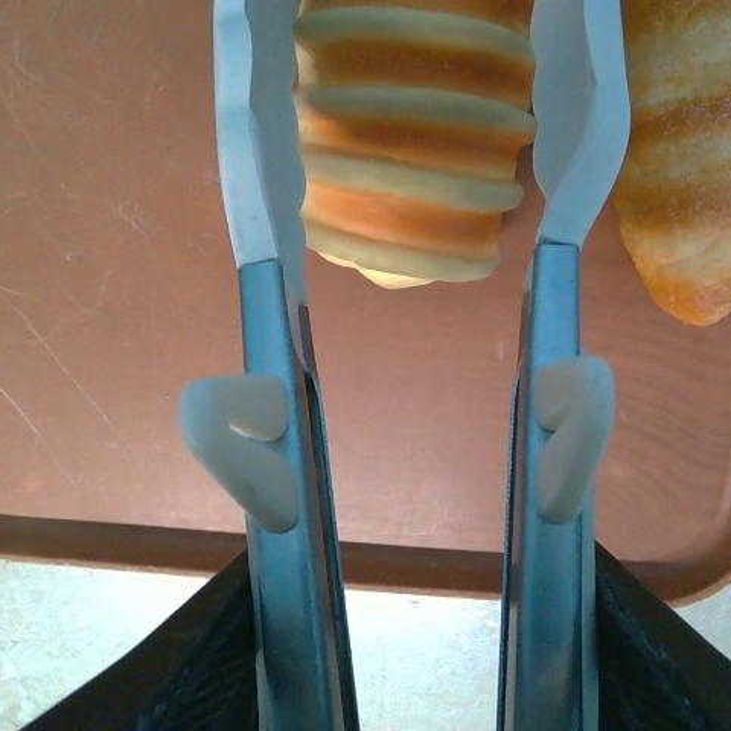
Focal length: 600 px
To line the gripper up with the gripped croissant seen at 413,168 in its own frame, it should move 0.2 cm to the left and 4.8 cm up.
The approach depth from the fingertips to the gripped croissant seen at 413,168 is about 7.6 cm.
